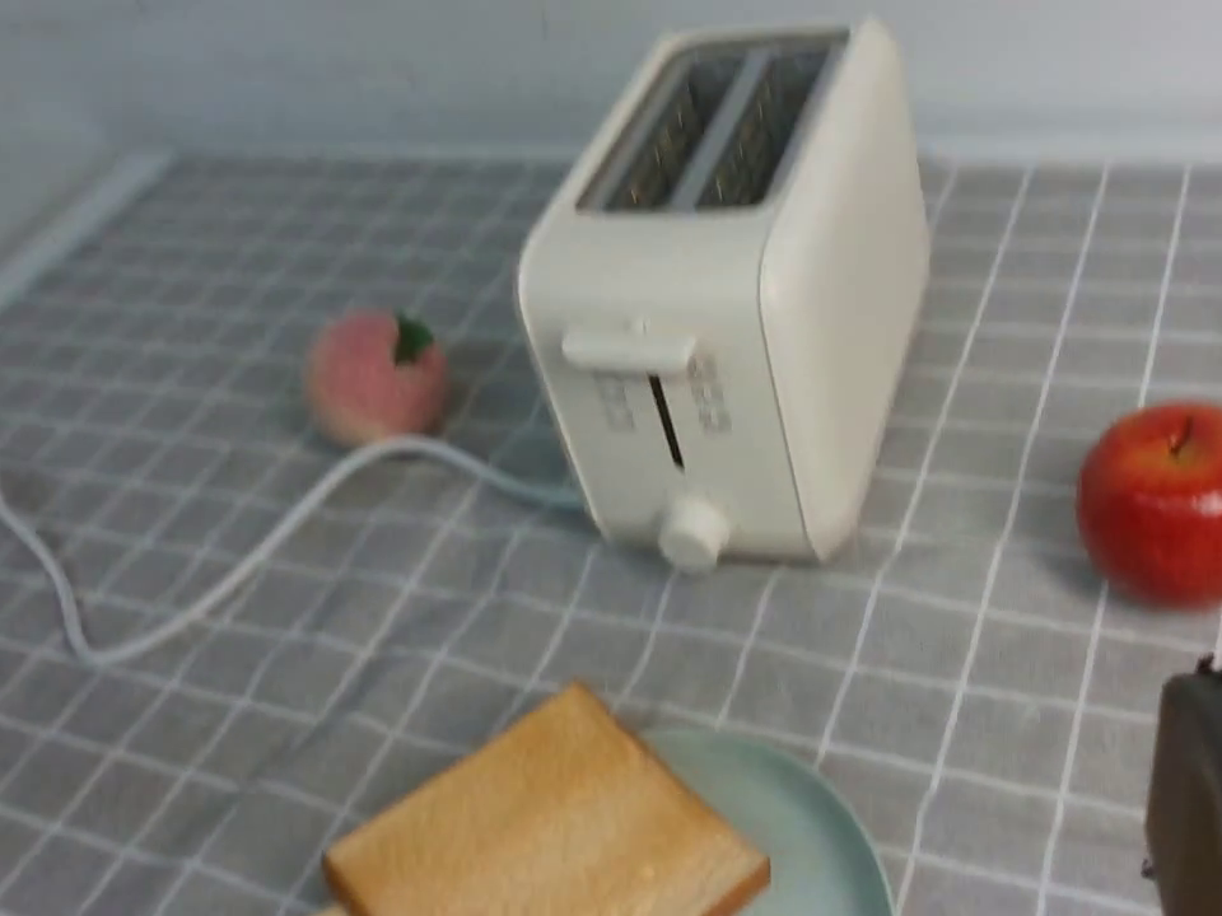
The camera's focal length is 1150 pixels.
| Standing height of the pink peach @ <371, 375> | 73 millimetres |
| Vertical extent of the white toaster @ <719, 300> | 171 millimetres |
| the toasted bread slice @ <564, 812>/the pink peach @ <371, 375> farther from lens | The pink peach |
